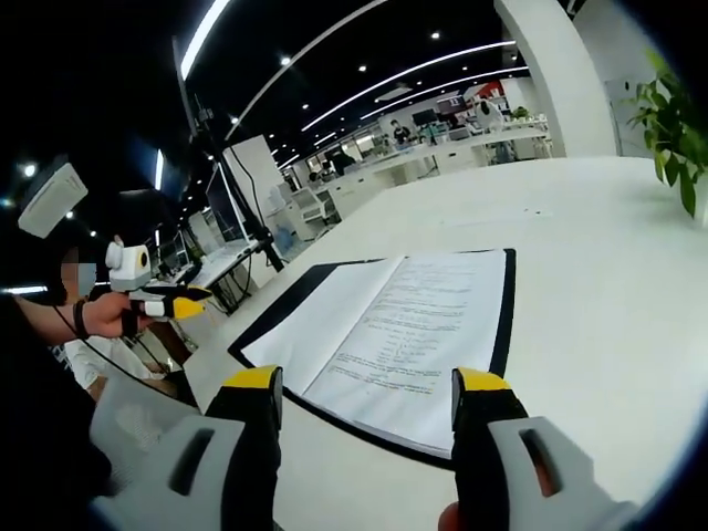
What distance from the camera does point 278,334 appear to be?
386 millimetres

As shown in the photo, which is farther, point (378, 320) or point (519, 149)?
point (519, 149)

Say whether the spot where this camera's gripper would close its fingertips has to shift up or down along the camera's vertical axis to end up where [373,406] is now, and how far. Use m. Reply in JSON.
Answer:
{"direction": "down", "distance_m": 0.065}

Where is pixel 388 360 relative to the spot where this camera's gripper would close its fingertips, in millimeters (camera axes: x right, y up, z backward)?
(25, -36, -115)

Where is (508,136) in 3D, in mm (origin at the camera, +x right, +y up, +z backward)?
(1493, 1372, -1764)

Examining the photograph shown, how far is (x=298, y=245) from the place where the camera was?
382.8 centimetres

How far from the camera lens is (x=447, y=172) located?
6.988 feet

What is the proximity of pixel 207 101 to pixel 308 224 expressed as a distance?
2.726 m

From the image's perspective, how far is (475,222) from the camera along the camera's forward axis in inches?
17.68

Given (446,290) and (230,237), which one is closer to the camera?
(446,290)

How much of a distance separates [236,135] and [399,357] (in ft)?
17.316

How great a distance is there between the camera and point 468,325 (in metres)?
0.233

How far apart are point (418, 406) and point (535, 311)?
16.6 cm

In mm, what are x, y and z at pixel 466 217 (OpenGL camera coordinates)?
(239, 122, -492)

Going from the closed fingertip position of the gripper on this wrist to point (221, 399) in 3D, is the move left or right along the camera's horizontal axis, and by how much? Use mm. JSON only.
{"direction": "left", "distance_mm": 59}

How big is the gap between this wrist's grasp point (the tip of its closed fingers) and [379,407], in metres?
0.091

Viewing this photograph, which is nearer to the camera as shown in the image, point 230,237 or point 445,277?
point 445,277

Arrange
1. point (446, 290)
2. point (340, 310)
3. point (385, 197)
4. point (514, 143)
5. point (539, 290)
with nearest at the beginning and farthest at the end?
1. point (539, 290)
2. point (446, 290)
3. point (340, 310)
4. point (385, 197)
5. point (514, 143)

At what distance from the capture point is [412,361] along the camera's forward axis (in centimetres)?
22.6

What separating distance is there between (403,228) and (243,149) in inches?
187.86

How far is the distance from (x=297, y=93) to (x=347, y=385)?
5017 millimetres

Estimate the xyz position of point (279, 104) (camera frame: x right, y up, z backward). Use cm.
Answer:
(-165.8, 331.0, -359.3)

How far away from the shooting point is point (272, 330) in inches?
16.12

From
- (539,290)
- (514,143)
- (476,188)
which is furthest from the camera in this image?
(514,143)

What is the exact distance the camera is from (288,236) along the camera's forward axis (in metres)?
3.957

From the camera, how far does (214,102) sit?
238.1cm

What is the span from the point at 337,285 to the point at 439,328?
0.249 meters
